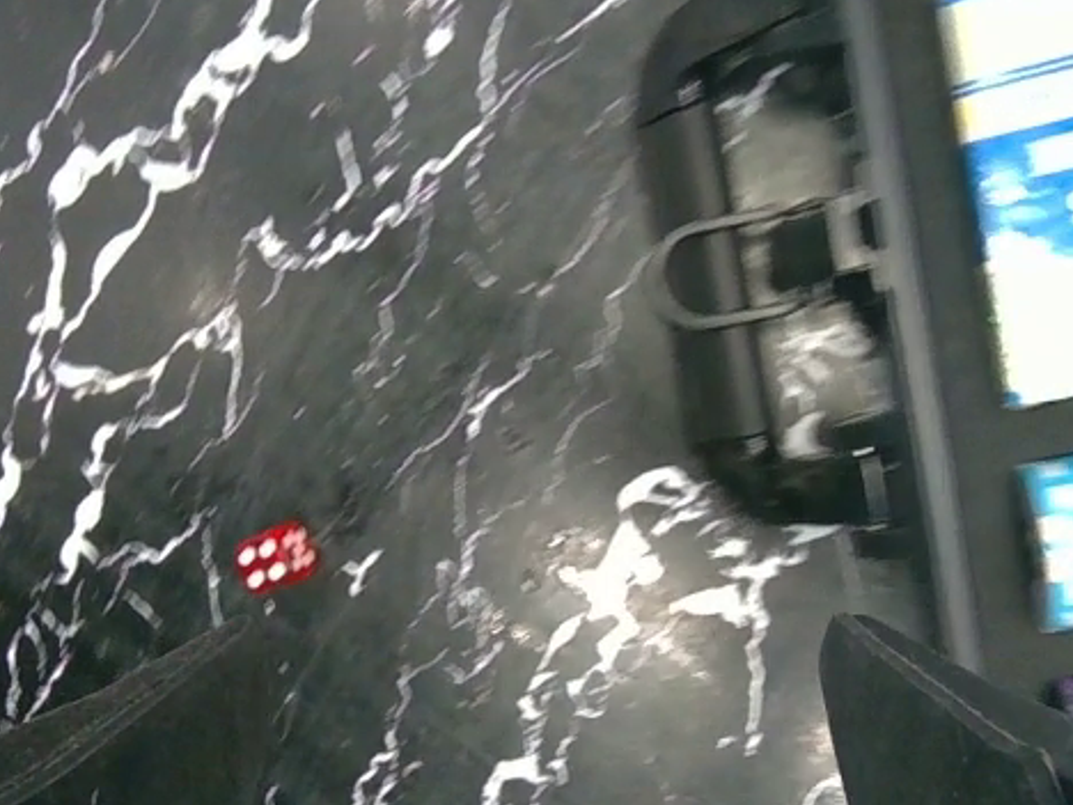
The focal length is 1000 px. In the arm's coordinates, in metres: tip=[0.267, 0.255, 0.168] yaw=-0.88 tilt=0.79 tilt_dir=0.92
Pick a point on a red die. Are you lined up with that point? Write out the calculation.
Red die: at (278, 551)
Where the gripper would land if lowered vertically: (665, 513)
Offset right in the image: about -0.124 m
Offset up in the image: about -0.015 m
Image right, in the arm's axes = (cos(yaw), sin(yaw)) = (cos(-0.88), sin(-0.88)) = (0.637, -0.771)
Image up, in the arm's axes = (-sin(yaw), cos(yaw)) = (0.771, 0.637)
Move = offset right * image right + offset up * image up = -0.124 * (0.637, -0.771) + (-0.015) * (0.771, 0.637) = (-0.091, 0.086) m
Goal = tip + move = (0.267, 0.255) + (-0.091, 0.086) = (0.176, 0.341) m
Length of the move = sqrt((-0.091)^2 + 0.086^2) = 0.125 m
Lined up (within 0.02 m)? 0.125 >= 0.02, so no
